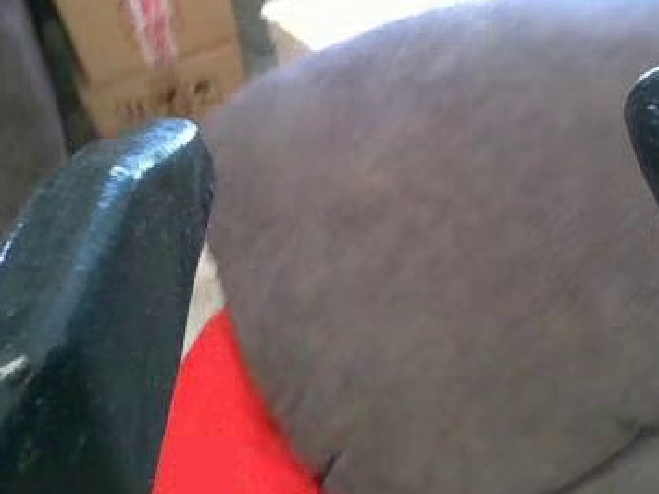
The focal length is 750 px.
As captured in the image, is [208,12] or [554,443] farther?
[208,12]

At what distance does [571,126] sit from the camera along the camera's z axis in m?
0.366

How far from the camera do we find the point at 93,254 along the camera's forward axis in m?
0.065

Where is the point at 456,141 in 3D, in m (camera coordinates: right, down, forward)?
(0.062, -0.052, 0.364)

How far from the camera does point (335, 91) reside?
394 millimetres

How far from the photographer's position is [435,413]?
0.341 metres

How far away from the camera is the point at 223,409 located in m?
0.415

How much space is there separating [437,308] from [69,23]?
80.1 cm

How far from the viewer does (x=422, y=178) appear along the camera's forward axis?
35.7 centimetres

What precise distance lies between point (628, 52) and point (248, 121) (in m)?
0.209

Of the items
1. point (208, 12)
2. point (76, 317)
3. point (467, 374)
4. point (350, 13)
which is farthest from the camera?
point (208, 12)

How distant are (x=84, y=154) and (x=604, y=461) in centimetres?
35.9

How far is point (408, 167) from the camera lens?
0.359 m

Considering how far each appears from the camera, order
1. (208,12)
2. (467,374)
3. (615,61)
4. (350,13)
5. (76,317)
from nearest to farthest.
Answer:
(76,317) < (467,374) < (615,61) < (350,13) < (208,12)

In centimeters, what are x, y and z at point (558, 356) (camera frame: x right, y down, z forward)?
(10.4, 4.9, 34.7)

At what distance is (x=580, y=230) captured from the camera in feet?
1.156

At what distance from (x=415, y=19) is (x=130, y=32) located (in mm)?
669

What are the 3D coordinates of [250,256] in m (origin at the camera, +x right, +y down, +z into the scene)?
(-0.039, 0.004, 0.372)

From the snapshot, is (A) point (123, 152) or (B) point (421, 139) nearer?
(A) point (123, 152)

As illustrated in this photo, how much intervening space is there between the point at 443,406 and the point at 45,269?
295mm

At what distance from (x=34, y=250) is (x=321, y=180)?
30.2 cm

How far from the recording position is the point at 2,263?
0.064 metres

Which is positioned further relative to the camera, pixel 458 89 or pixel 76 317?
pixel 458 89
